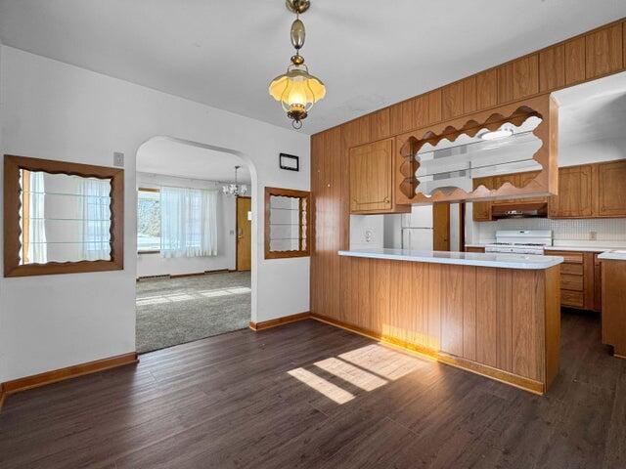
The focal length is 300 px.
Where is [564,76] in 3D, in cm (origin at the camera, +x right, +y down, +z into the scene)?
(185, -116, 219)

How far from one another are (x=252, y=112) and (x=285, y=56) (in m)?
1.22

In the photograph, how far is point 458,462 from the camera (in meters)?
1.55

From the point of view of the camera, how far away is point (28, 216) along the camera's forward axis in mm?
3039

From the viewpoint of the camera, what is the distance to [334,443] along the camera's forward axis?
1.70m

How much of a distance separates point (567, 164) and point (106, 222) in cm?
637

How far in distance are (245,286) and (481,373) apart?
15.5 ft

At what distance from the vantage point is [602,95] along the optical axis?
8.70ft

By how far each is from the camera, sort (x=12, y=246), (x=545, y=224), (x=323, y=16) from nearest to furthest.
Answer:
(x=323, y=16), (x=12, y=246), (x=545, y=224)

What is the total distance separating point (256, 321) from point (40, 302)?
6.63 ft

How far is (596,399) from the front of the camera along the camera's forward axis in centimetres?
214

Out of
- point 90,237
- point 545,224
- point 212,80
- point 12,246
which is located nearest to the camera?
point 12,246

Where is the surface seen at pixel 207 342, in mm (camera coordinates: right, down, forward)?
(-1146, 1178, 3248)

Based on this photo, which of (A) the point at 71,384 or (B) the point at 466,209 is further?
(B) the point at 466,209

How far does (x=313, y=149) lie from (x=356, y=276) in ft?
6.24

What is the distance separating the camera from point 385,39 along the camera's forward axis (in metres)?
2.17

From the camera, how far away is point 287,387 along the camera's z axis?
2.31 metres

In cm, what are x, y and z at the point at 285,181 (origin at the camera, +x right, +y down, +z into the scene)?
(-37, -72, 400)

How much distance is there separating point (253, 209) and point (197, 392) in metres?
2.16

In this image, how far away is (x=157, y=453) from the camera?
161cm

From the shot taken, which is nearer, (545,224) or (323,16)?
(323,16)

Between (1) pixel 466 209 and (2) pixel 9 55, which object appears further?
(1) pixel 466 209

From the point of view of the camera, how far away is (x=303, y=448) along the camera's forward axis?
1656 millimetres
